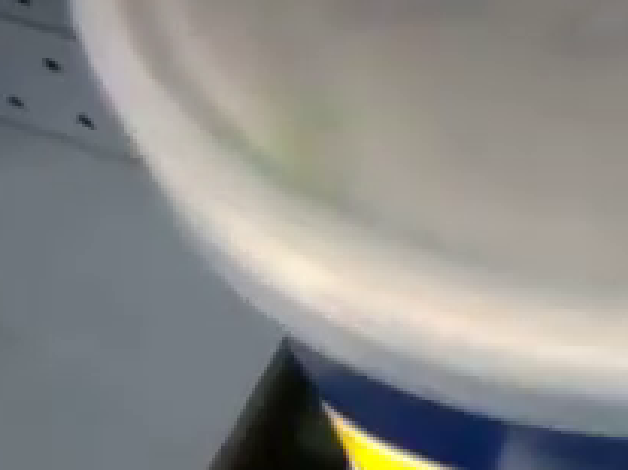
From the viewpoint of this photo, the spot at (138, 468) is 0.267 m away.
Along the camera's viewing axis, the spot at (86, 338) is 0.293 m out.
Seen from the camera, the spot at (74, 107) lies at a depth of 0.318 m.
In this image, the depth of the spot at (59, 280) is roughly 0.306 m.
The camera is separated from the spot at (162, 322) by 0.293 m.
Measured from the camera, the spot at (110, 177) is 0.327 m away.
